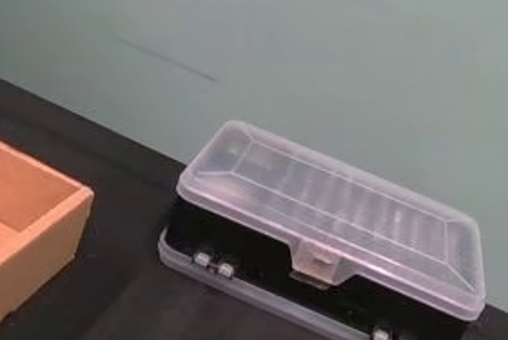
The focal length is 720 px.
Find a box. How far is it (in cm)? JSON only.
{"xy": [287, 228], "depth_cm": 33.4}
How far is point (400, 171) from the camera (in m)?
0.693
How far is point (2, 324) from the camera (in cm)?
29.1
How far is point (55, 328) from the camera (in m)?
0.297
